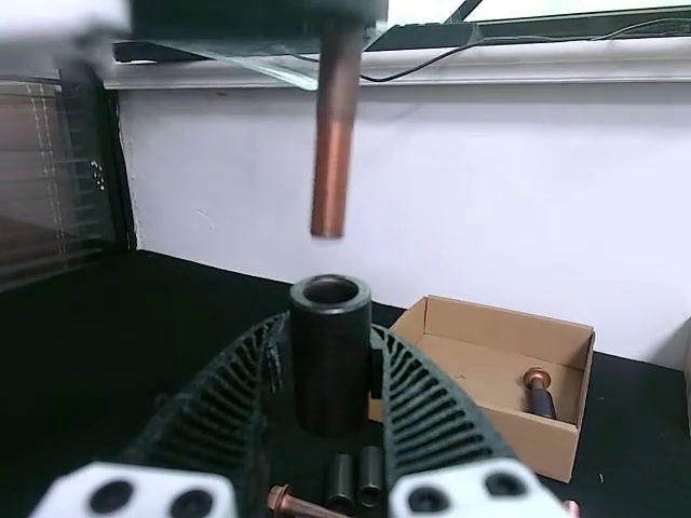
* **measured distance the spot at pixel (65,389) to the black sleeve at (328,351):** 39.5 cm
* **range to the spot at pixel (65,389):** 42.1 cm
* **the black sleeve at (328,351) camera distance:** 11.6 cm
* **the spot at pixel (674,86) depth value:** 39.1 cm
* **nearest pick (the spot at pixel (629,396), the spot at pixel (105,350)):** The spot at pixel (629,396)
